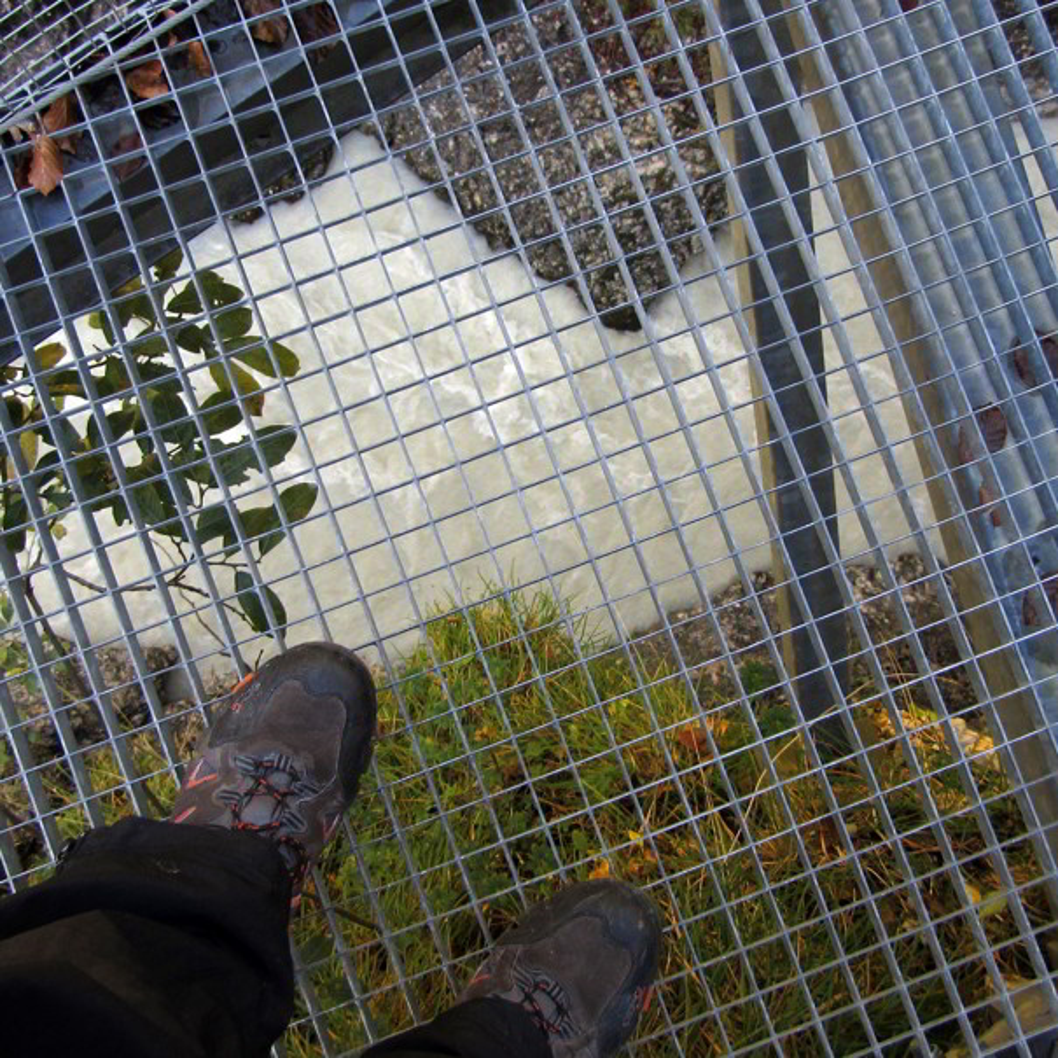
- Any idea how far the hiking boot @ (285, 752) is from the green leaf @ (263, 357)?
- 1.1 feet
